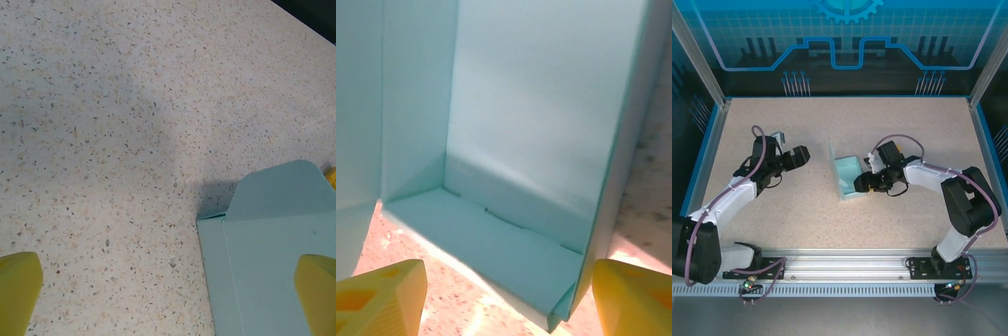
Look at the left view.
Let me know the depth of the box at pixel [290, 246].
A: 0.180 metres
B: 0.382 metres
Answer: A
Left/right offset of the box at pixel [290, 246] with respect to the end effector?
A: 0.081 metres to the left
B: 0.081 metres to the right
Answer: B
